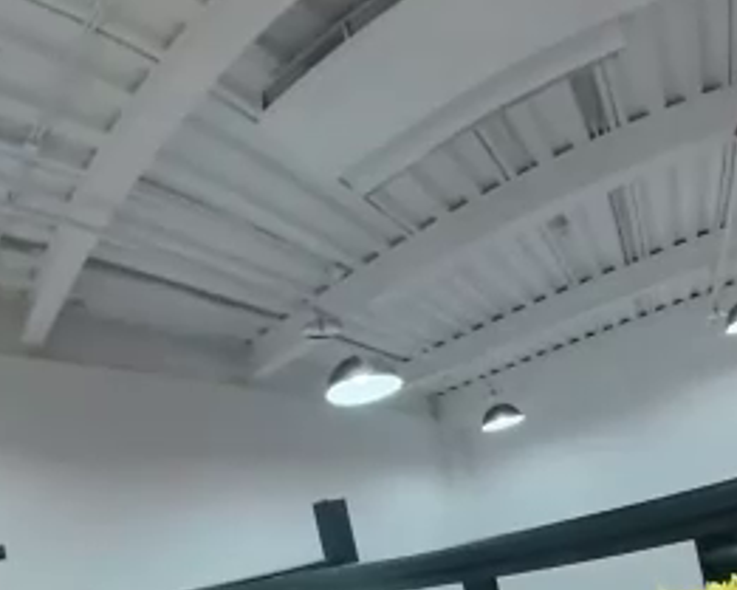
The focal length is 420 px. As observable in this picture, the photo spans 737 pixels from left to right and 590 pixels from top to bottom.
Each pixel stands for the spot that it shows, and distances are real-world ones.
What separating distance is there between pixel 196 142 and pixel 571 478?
514.4 centimetres

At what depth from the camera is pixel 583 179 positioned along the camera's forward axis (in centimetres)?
262.6

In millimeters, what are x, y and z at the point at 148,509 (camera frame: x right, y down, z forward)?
(-1722, 1464, 2809)

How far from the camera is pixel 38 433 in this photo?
102.66 inches

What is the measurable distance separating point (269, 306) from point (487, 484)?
364.5cm

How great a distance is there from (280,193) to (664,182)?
106.39 inches

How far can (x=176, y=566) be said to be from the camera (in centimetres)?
269.4

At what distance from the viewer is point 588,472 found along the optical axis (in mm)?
4548

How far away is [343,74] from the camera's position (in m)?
1.845

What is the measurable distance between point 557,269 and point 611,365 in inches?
76.41

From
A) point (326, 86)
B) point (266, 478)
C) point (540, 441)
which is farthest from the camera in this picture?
point (540, 441)

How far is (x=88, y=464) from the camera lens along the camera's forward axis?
2721 mm

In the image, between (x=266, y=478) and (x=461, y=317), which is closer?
(x=266, y=478)

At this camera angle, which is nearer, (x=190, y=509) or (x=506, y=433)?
(x=190, y=509)

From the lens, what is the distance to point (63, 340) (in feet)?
9.796

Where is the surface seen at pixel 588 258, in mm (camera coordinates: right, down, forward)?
(1981, -438, 3773)

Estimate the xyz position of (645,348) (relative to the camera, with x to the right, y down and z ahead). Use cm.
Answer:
(339.9, 45.5, 469.8)

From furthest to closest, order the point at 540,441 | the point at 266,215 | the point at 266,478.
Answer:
1. the point at 540,441
2. the point at 266,478
3. the point at 266,215

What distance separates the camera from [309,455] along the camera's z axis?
4061mm

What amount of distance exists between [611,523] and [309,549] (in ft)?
11.910

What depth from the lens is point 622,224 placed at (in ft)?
11.091

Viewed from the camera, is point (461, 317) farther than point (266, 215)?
Yes

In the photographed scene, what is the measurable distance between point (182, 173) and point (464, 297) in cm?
259.9
